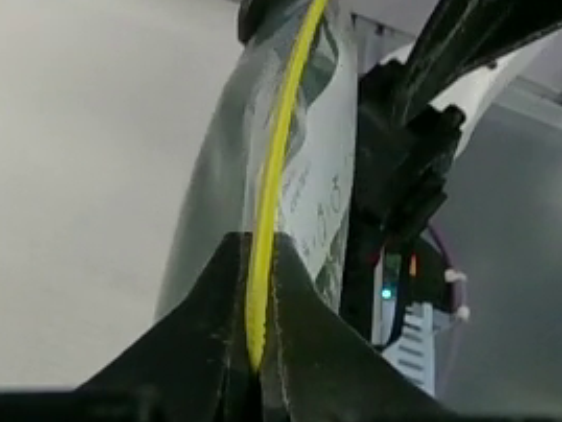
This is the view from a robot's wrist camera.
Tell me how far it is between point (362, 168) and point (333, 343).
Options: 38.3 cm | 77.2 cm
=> 38.3 cm
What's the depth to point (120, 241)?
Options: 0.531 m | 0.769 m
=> 0.531 m
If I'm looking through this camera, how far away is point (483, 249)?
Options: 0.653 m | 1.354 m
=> 0.653 m
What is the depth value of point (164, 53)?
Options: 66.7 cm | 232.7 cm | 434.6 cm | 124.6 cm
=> 66.7 cm
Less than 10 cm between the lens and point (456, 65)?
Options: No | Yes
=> No
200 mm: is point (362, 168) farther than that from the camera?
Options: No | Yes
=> Yes
